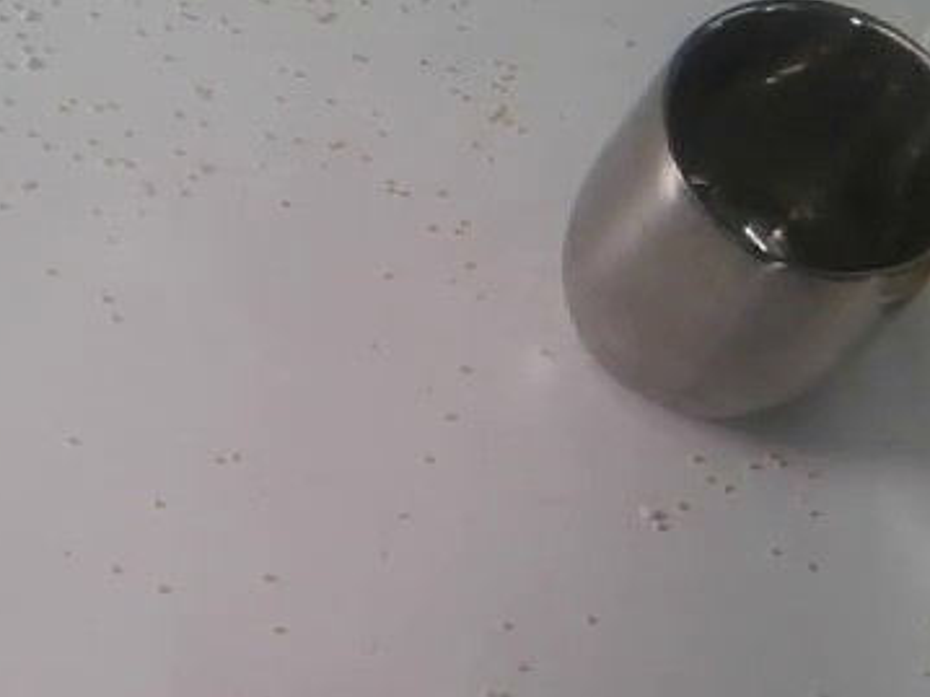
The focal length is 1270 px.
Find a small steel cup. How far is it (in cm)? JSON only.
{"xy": [788, 182], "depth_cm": 29.6}
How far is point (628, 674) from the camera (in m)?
0.284
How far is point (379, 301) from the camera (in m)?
0.315
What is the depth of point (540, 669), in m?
0.283
